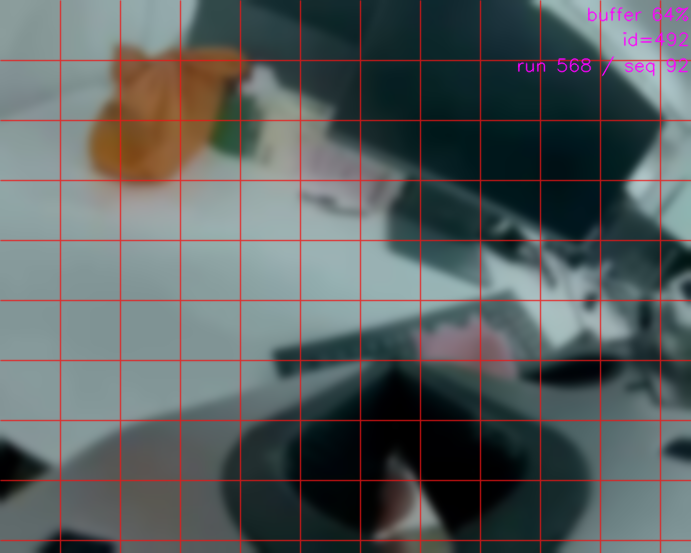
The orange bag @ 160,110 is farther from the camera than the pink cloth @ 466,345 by 152 mm.
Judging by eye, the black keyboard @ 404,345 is 322 mm from the camera.
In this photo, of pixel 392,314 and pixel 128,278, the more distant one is pixel 392,314.
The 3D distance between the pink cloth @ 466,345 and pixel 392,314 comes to 213 mm.
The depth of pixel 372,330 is 320 mm.
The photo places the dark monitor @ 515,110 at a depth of 361 mm.
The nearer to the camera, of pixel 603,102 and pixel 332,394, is pixel 332,394.
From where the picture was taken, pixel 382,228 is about 528 mm away.
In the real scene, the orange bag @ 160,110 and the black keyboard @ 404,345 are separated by 410 mm, point to point.
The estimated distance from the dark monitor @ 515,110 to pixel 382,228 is 298 mm.
